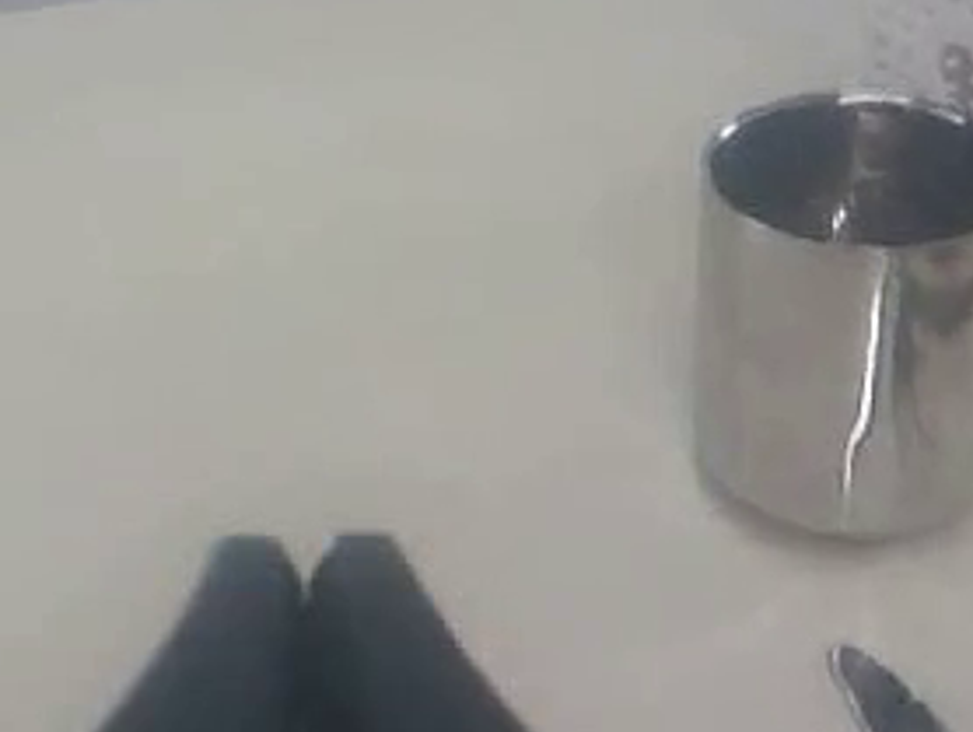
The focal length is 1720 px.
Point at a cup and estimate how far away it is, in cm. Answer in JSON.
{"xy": [855, 316], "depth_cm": 34.1}
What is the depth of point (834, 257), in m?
0.34
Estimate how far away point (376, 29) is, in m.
0.63
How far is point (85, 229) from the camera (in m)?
0.52
